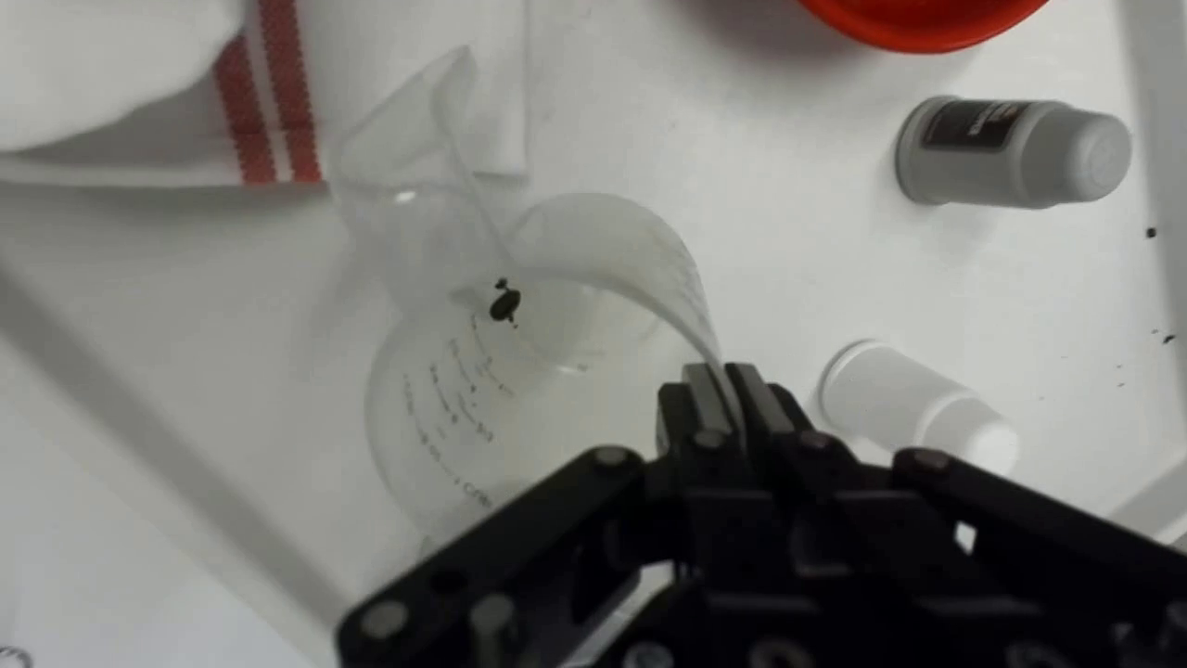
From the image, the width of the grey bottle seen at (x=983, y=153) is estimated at 0.040 m.
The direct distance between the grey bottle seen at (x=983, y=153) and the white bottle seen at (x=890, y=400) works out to 0.102 m.
